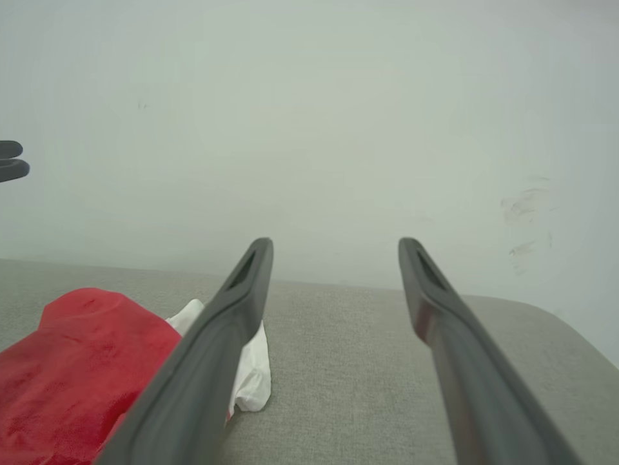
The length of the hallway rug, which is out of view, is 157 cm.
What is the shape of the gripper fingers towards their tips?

They are long and taper to narrow, rounded tips.

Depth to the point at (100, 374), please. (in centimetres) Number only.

21.4

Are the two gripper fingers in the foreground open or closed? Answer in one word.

Open

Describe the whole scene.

Two dark grey gripper fingers reach over a grey surface with a plain pale wall behind it. Crumpled red and white fabric-like material lies at the lower left, and part of a dark object shows at the left edge. The wall has a few faint scuff marks on the right.

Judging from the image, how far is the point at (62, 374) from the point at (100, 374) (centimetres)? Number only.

2.3

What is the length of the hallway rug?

157 cm

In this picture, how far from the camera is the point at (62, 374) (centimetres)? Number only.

20.9

